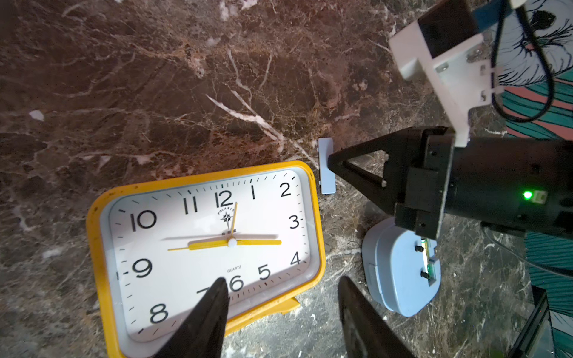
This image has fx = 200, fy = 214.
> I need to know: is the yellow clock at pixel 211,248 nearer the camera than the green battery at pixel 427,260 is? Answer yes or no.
yes
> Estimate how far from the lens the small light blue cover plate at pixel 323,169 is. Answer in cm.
approx. 22 cm
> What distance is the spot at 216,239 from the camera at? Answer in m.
approx. 0.14 m
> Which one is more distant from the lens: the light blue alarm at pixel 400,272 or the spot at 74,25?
the light blue alarm at pixel 400,272
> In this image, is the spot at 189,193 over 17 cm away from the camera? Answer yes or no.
no
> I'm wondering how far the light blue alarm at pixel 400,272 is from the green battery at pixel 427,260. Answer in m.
approx. 0.05 m
